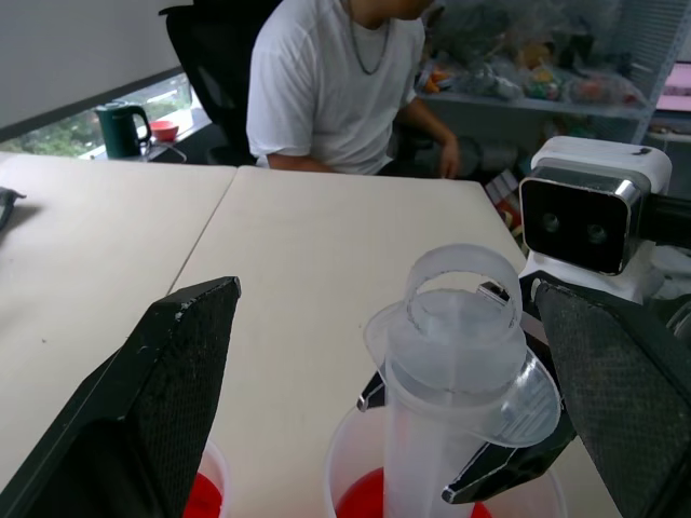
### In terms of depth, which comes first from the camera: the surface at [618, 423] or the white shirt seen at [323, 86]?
The surface at [618, 423].

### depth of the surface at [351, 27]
84.6 centimetres.

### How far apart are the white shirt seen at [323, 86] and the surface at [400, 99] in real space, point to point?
20.0 centimetres.

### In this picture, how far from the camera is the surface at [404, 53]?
91.2 centimetres.

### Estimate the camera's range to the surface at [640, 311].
7.4 centimetres.

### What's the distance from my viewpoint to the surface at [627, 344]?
6.9 centimetres.

